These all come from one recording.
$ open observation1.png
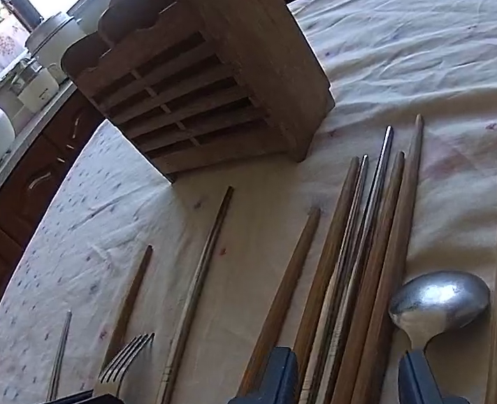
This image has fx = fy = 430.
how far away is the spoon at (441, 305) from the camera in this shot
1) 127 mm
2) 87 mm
1
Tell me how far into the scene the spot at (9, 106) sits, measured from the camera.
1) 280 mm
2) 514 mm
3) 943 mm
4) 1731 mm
4
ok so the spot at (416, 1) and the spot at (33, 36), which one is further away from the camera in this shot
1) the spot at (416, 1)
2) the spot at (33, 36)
2
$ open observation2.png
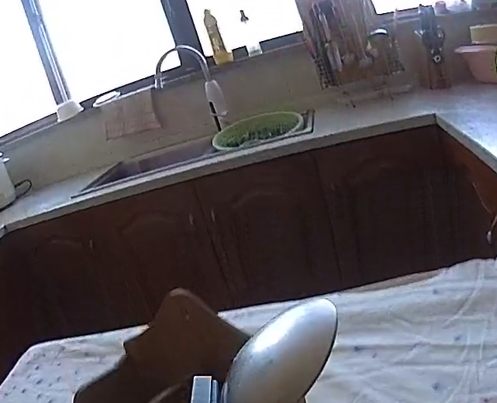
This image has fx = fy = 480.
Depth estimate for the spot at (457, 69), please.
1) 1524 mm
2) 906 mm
1
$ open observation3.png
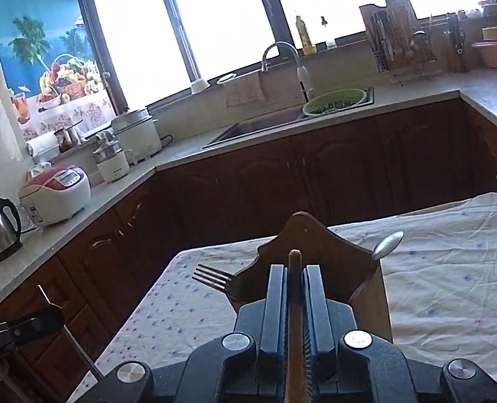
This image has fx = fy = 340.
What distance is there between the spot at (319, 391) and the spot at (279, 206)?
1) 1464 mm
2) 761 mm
1
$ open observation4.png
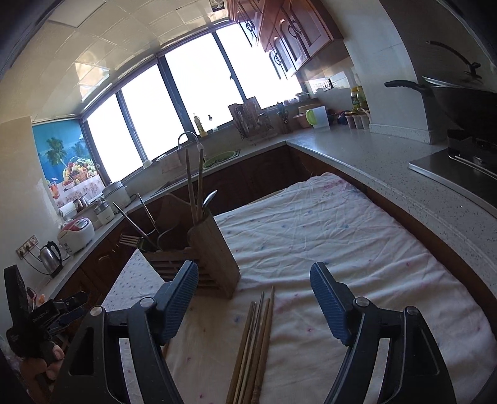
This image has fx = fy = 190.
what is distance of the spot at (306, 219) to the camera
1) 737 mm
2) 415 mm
2
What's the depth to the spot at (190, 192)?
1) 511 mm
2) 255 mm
2
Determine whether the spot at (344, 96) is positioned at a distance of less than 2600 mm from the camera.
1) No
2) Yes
2
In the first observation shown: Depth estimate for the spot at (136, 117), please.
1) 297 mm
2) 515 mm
1
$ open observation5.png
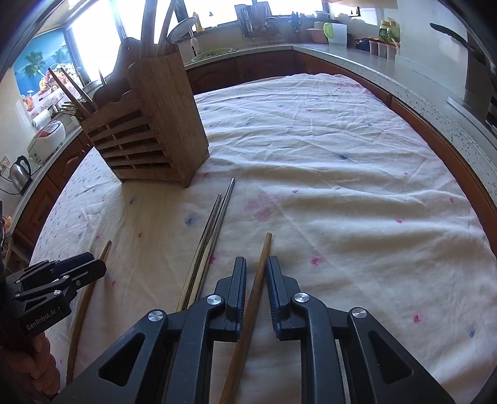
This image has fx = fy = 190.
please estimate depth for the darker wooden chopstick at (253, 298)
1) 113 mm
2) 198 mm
1
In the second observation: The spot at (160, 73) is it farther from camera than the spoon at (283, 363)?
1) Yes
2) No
1
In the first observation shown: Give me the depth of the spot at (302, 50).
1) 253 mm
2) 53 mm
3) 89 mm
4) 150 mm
1
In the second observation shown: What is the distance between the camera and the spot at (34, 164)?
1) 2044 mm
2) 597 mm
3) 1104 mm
1
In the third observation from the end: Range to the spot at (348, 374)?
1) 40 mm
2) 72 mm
2
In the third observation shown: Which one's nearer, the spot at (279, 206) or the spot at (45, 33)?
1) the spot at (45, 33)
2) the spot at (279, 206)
2
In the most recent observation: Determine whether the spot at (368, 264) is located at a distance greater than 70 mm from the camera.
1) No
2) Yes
2
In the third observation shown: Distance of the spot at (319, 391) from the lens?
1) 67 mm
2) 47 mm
1
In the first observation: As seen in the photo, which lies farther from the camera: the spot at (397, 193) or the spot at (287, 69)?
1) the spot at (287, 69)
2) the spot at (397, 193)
1
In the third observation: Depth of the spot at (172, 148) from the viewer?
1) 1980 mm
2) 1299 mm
1
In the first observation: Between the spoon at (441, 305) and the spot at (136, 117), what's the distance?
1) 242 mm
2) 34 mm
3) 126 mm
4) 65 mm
1
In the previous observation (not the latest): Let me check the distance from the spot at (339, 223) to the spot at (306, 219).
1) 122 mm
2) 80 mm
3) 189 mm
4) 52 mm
2
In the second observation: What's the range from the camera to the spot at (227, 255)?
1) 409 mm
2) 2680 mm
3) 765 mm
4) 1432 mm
4
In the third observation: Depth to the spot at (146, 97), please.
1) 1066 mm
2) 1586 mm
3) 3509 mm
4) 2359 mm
4
